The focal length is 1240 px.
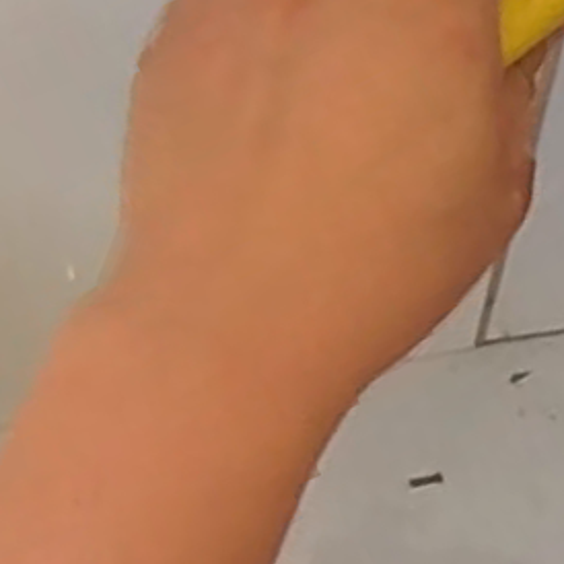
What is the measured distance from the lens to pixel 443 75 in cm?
25.3

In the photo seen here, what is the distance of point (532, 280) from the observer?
2.411 ft

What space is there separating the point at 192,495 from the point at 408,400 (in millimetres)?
507

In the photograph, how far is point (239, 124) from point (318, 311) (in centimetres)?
4.7

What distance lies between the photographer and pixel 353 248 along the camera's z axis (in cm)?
24.5

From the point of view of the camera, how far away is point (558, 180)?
0.741m

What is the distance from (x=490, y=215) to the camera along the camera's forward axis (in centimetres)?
26.5

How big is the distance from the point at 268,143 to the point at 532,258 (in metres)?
0.504

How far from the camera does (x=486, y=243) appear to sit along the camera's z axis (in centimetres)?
26.9

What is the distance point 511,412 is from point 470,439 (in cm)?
2.9

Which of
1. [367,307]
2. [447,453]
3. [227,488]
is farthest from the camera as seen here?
[447,453]

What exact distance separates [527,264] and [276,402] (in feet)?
1.721

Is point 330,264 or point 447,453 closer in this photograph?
point 330,264

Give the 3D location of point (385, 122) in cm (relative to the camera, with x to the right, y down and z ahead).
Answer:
(2.1, -3.2, 25.1)

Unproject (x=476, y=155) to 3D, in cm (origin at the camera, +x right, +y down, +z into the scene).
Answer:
(4.1, -2.6, 25.7)

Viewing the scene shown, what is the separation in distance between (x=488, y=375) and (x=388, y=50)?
0.490 m

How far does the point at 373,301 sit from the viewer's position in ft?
0.813

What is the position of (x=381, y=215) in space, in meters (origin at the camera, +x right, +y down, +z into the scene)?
(0.020, -0.013, 0.248)

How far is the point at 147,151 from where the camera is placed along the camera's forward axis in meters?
0.279

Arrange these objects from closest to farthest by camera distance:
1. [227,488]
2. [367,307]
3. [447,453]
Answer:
1. [227,488]
2. [367,307]
3. [447,453]

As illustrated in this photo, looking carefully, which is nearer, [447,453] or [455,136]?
[455,136]

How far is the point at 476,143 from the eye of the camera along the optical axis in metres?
0.257

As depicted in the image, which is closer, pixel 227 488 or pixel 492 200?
pixel 227 488
